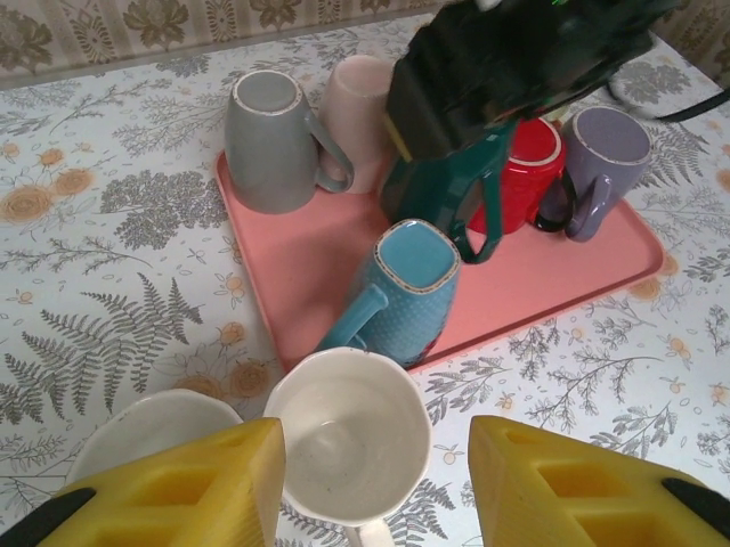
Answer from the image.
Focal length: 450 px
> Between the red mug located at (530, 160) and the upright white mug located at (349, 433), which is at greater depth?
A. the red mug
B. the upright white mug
A
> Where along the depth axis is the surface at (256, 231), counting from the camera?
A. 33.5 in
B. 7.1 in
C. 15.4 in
C
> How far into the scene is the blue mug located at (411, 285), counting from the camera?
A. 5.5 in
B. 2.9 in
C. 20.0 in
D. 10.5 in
D
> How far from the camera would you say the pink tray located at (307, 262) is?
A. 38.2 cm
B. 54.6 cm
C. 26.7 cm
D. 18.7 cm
A
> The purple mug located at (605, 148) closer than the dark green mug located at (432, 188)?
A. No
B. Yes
A
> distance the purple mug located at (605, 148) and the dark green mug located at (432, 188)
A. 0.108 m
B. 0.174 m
B
